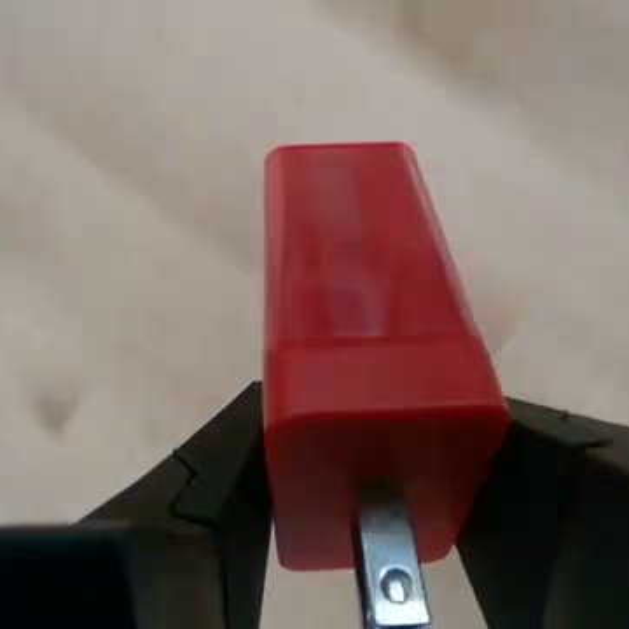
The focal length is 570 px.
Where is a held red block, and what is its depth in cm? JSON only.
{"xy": [367, 332], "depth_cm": 7.4}
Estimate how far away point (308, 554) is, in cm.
9.0
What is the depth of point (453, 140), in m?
0.193
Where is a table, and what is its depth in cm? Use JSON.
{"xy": [11, 210], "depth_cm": 21.3}
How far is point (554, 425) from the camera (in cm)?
7.3
